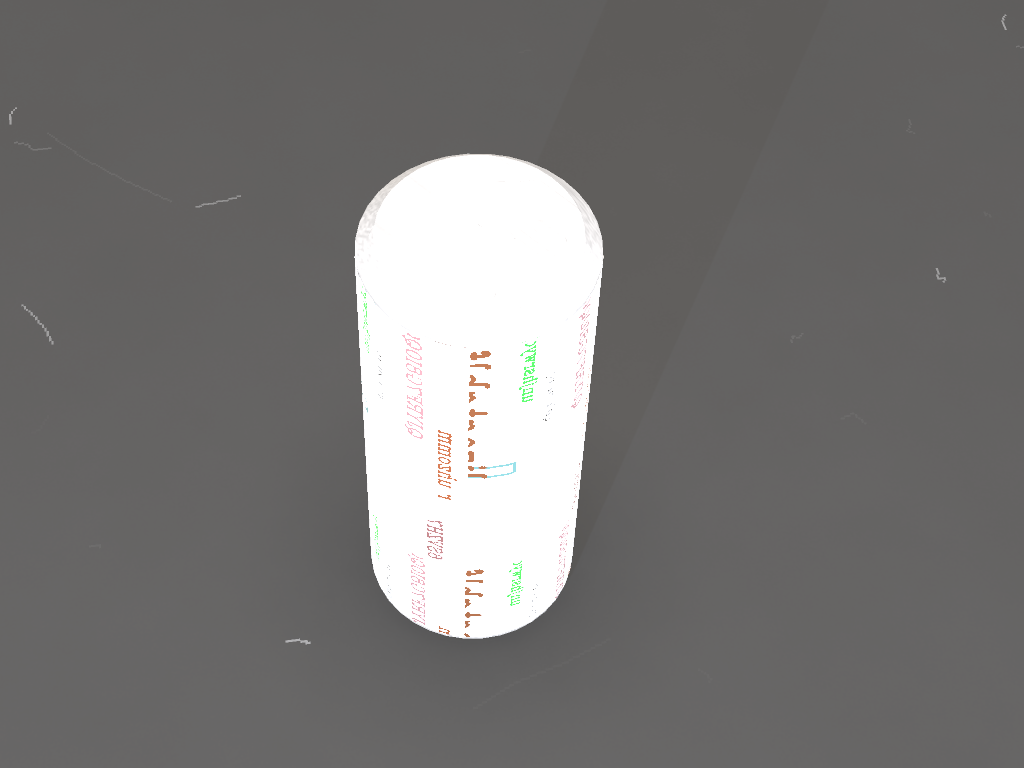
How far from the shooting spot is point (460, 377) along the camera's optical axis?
1.381 ft

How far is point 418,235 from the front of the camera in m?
0.423

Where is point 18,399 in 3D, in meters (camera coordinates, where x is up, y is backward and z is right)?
(-0.004, -0.558, -0.138)

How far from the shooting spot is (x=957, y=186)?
0.614 metres

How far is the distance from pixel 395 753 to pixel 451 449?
0.317 feet

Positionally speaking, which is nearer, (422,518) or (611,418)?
(422,518)

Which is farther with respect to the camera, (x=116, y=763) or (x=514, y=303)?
(x=116, y=763)

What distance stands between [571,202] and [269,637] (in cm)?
15.6

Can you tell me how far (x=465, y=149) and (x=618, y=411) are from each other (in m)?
0.107

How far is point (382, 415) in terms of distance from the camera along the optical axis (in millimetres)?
450

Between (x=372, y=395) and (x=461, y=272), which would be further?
(x=372, y=395)

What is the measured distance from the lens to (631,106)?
630 millimetres

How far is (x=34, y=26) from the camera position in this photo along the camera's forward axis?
64.3 cm

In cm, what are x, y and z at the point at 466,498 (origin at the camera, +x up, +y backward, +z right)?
(-2.6, -45.9, -1.0)

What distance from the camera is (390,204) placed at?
0.428m

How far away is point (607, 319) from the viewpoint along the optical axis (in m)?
0.580

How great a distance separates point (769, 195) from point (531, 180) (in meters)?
0.193
